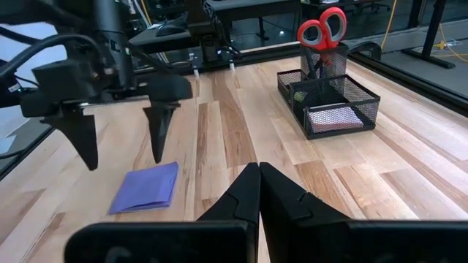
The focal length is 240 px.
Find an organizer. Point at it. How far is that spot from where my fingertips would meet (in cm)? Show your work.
Where the fingertips would meet: at (260, 171), depth: about 10.9 cm
Organizer: at (322, 117), depth: about 35.5 cm
Ahead = object depth - fingertip depth = 35.5 - 10.9 = 24.6 cm
Right of the fingertips: about 11.8 cm
Down from the fingertips: about -3.9 cm
Total distance = sqrt(ahead^2 + right^2 + down^2) = sqrt(24.6^2 + 11.8^2 + (-3.9)^2) = 27.6 cm
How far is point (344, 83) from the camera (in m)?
0.425
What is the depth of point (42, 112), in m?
0.239
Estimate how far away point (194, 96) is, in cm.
54.7
